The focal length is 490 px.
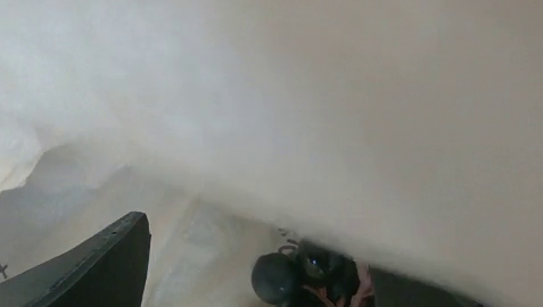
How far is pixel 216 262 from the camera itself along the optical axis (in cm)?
21.2

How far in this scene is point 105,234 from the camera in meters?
0.12

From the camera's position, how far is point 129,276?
122mm

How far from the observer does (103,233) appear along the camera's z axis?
122 mm

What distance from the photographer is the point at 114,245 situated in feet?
0.37

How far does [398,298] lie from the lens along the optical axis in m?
0.12
